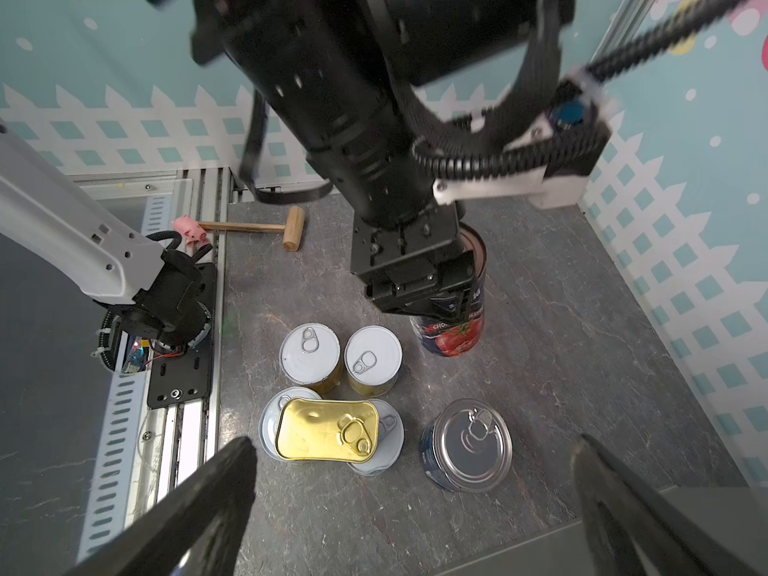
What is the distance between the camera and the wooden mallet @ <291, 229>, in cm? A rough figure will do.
About 55 cm from the camera.
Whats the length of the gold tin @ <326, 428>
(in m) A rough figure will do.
I'd put the gold tin @ <326, 428> at 0.10 m.
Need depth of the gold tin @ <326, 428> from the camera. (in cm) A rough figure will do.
I'd say 33 cm.
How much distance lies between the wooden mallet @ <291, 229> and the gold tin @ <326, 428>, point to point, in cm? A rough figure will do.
They're about 33 cm apart.
